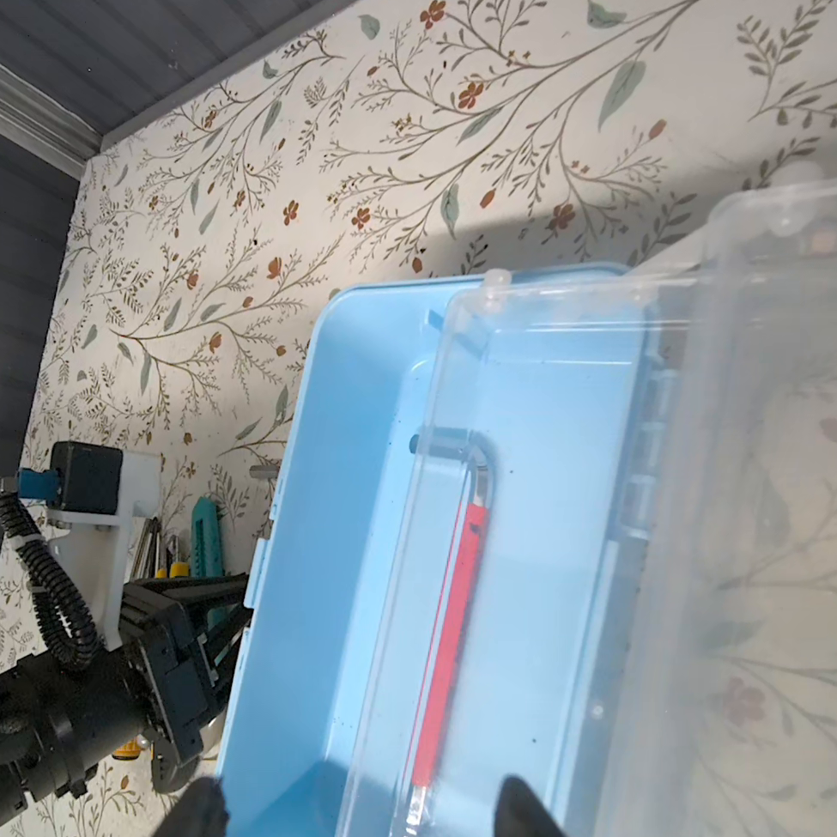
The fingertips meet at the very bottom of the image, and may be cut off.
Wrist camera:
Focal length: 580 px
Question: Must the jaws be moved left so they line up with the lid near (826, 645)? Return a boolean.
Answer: false

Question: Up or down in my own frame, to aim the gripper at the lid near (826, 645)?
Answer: down

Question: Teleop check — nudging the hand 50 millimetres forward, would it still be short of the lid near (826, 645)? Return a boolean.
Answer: true

